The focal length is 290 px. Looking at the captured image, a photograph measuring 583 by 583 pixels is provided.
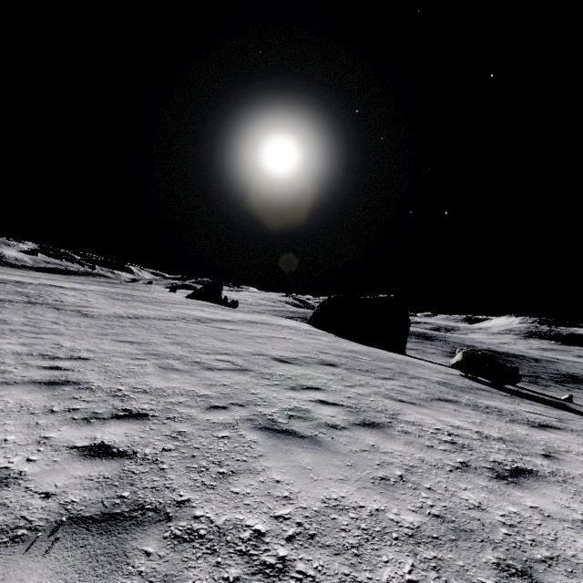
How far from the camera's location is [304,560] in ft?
7.45

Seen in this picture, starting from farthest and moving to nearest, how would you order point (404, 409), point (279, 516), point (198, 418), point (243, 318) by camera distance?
point (243, 318), point (404, 409), point (198, 418), point (279, 516)

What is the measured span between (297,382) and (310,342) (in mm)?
8969

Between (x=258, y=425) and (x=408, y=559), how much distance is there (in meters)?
2.63

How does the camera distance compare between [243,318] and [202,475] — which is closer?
[202,475]

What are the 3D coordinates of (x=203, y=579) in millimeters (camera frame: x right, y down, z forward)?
(-605, 1986, 2008)

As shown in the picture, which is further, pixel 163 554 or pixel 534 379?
pixel 534 379

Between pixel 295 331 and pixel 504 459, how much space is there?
1795cm

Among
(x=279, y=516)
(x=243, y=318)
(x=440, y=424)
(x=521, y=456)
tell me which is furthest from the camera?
(x=243, y=318)

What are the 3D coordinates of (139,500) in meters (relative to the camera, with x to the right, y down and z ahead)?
(-1.38, 1.90, 2.65)

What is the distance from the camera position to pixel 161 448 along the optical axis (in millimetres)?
3547

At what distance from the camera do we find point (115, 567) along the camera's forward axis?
2010 mm

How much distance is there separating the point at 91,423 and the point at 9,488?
1419 millimetres

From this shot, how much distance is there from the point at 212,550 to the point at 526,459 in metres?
5.16

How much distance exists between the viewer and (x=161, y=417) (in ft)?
14.5

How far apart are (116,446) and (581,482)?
21.0 ft

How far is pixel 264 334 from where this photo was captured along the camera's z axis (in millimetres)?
17359

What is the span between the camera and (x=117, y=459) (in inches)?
126

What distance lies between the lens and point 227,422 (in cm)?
455

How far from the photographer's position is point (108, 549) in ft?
6.99

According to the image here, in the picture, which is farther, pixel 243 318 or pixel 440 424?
pixel 243 318

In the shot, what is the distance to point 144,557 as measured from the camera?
6.93 feet

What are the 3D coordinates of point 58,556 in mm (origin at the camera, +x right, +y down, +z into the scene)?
(-1620, 1842, 2029)
